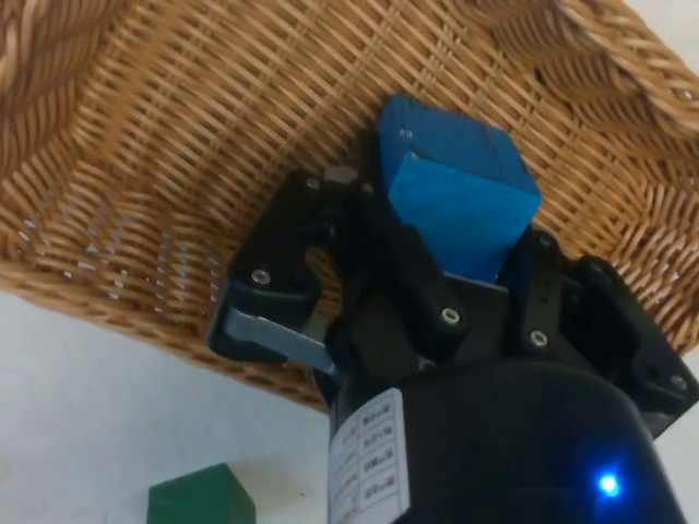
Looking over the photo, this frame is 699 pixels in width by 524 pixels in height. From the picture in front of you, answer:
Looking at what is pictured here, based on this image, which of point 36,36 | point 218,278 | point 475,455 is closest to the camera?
point 475,455

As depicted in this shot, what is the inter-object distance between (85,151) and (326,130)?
0.300 feet

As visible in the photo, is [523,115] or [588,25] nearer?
[588,25]

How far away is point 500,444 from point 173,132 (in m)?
0.192

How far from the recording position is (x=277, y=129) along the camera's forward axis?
26.1cm

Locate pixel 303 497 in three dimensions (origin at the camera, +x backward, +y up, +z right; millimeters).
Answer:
(-436, -146, -32)

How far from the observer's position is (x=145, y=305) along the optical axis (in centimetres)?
24.2

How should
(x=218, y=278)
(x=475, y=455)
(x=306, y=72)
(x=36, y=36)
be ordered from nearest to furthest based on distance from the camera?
(x=475, y=455) < (x=36, y=36) < (x=306, y=72) < (x=218, y=278)

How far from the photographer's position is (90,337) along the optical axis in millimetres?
326

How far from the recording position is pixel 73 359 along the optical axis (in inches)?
13.10

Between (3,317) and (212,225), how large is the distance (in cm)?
11.5

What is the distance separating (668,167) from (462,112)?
3.84 inches

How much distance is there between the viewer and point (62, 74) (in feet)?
0.736

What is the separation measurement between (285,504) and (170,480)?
8.0cm

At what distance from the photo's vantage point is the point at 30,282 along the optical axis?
219 millimetres

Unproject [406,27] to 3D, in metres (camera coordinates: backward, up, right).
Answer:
(-0.247, 0.091, 0.020)

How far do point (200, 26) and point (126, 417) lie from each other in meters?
0.220

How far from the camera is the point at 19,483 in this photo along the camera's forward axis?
38.4 cm

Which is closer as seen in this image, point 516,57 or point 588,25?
point 588,25

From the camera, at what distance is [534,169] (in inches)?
11.32

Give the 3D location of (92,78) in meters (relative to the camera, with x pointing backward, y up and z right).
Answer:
(-0.242, 0.071, -0.094)

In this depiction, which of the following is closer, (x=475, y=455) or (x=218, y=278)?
(x=475, y=455)

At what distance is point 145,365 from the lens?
13.48 inches
